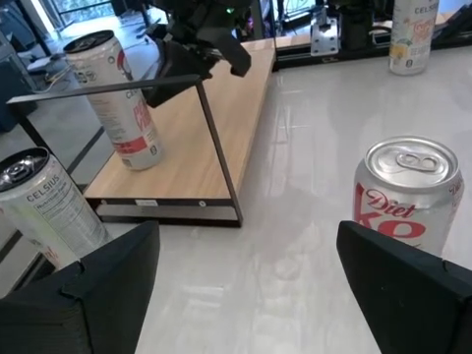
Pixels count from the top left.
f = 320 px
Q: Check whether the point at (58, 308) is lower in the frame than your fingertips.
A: yes
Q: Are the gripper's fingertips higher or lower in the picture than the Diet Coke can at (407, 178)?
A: lower
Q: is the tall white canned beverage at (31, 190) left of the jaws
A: yes
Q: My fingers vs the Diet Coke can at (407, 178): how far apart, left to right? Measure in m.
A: 0.11 meters to the right
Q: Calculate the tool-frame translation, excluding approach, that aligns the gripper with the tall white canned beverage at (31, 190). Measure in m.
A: 0.15 meters to the left; 0.03 meters down
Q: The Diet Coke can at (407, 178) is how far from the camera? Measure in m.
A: 0.20 meters
